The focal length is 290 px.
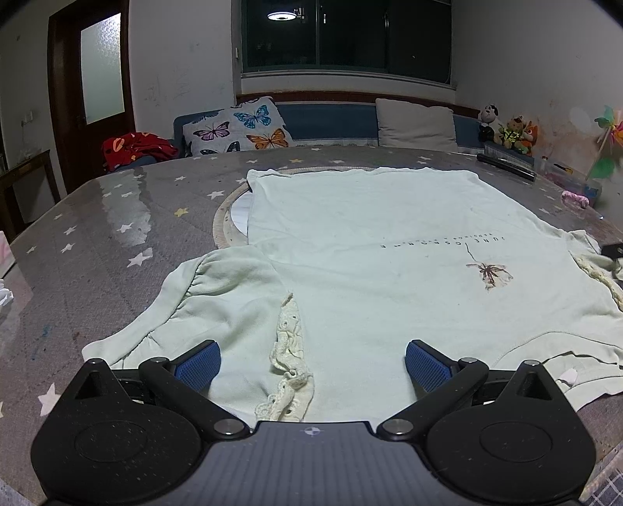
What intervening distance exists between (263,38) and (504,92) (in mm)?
2083

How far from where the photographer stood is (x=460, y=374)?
3.66 inches

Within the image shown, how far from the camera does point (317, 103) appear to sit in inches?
73.00

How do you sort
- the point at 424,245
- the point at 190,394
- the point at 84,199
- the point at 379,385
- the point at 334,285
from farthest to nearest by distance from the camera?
the point at 84,199 → the point at 424,245 → the point at 334,285 → the point at 379,385 → the point at 190,394

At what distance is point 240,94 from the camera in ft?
6.37

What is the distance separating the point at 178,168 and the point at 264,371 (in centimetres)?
51.8

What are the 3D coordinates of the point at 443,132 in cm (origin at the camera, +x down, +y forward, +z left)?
(-97.1, 167.6, -88.6)

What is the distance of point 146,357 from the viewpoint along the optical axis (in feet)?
0.46

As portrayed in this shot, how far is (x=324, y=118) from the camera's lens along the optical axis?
5.619ft

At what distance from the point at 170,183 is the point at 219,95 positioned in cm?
168.7

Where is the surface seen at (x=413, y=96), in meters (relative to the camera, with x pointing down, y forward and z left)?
(-1.659, 2.236, -0.926)

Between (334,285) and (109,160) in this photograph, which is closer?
(334,285)

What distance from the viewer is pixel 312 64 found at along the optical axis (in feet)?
6.94

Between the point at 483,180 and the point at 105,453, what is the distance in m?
0.59

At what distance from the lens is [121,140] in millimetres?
1142

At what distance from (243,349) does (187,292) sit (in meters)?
0.07

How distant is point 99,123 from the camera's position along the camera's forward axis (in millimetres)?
1680

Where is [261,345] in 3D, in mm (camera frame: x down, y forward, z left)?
(38, 149, 28)

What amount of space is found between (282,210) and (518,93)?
2302 mm

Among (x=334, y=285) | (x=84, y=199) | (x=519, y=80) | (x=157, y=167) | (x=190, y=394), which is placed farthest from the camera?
(x=519, y=80)

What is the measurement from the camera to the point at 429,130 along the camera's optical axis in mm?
1666

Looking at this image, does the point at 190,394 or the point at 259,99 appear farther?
the point at 259,99

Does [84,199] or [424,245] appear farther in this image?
[84,199]
